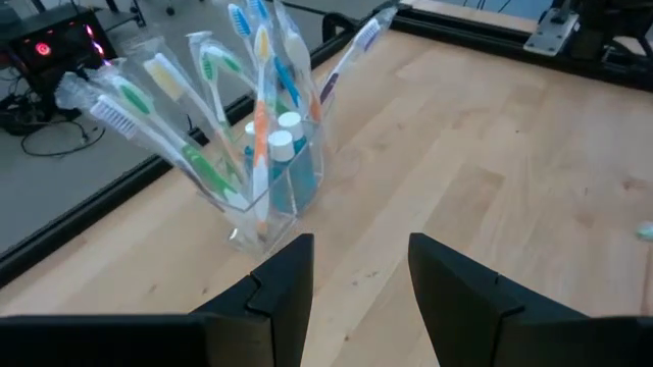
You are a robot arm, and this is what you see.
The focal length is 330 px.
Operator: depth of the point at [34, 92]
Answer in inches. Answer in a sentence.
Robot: Its depth is about 75.6 in.
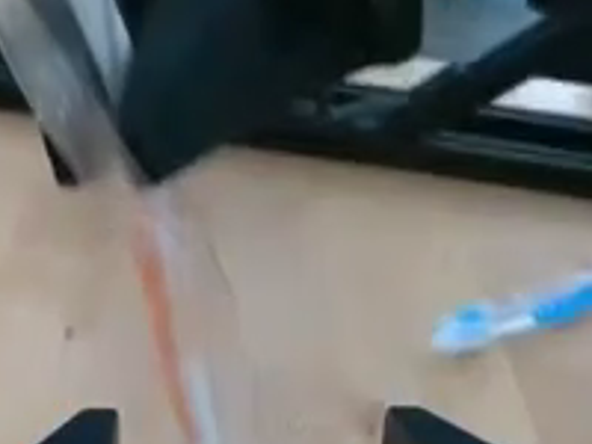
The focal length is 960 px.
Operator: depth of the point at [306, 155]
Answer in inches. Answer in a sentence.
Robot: Its depth is about 22.6 in.
